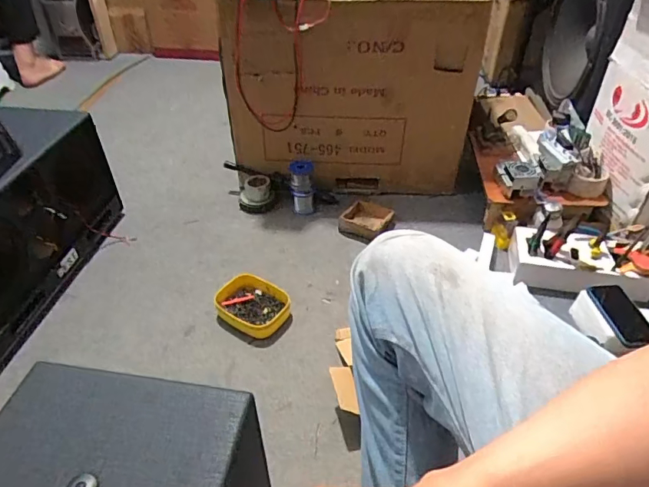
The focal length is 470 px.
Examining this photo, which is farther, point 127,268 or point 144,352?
point 127,268

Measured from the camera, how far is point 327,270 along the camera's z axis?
1.121 m

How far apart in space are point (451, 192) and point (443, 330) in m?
0.941

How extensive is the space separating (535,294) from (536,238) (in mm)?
121

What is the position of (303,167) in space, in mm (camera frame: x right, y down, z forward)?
(-53, -193, 1208)

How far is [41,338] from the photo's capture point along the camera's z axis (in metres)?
0.962

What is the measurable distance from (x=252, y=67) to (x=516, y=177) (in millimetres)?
675

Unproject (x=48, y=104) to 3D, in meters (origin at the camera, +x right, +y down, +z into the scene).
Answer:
(-1.212, -0.608, 2.075)

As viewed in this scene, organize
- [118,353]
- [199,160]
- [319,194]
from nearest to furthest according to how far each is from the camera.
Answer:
[118,353] → [319,194] → [199,160]

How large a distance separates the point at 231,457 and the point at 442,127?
0.986m

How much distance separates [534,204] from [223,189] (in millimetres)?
815

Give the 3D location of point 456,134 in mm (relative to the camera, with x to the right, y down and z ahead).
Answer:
(350, -288, 1254)

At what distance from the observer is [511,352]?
43.3 centimetres

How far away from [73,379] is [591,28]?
1582 mm

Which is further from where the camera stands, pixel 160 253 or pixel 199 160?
pixel 199 160

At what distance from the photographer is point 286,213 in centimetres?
127.4

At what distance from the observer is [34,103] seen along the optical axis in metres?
1.970

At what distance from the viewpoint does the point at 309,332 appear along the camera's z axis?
97.1 centimetres

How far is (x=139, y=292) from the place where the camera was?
1.048 meters

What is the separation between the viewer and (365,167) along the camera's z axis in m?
1.267

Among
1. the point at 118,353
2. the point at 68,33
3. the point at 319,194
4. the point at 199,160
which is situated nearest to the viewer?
the point at 118,353

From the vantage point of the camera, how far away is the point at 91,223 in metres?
1.198
